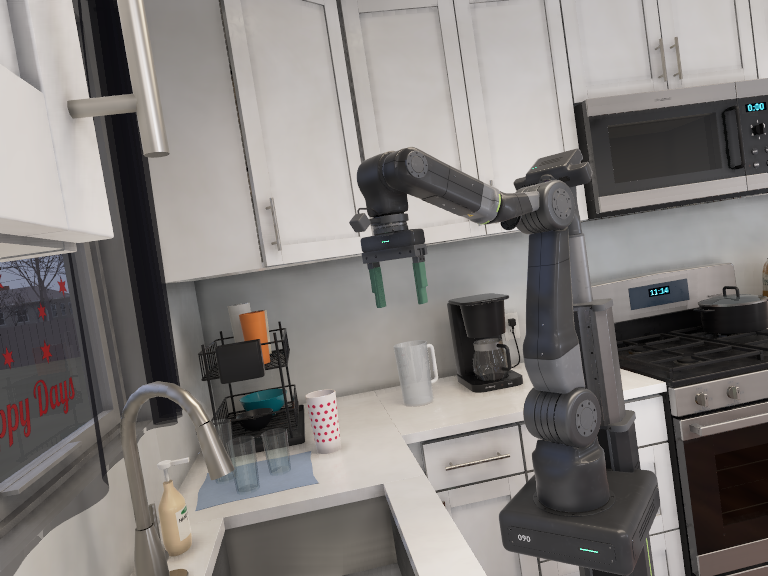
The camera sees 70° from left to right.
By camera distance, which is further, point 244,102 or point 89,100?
point 244,102

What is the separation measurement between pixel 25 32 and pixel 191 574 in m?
1.067

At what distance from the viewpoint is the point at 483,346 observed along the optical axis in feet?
6.690

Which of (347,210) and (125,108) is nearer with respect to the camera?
(125,108)

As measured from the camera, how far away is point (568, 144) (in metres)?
2.048

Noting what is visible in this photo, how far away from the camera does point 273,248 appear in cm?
165.1

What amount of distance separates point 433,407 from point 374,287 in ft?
3.311

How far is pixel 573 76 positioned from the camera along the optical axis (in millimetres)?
2043

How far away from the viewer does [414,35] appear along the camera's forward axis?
1958 mm

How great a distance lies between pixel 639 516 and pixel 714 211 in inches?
75.73

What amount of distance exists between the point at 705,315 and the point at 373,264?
1804 mm

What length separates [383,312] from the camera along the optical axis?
2.297 meters

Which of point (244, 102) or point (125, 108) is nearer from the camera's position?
point (125, 108)

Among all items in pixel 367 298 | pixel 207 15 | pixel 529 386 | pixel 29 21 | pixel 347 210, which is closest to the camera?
pixel 29 21

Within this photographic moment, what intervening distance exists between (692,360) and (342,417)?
124.0 centimetres

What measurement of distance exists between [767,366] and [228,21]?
2.020 meters

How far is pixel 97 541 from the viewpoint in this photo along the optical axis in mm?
961

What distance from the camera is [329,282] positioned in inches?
88.96

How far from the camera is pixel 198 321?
84.43 inches

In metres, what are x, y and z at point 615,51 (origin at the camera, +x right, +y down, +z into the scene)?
(0.872, -0.891, 2.073)

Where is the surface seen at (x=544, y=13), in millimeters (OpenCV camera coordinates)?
(591, -1011, 2027)

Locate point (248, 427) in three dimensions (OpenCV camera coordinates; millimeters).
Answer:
(-434, 447, 1764)

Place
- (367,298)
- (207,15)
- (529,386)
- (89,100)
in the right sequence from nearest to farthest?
(89,100) → (207,15) → (529,386) → (367,298)
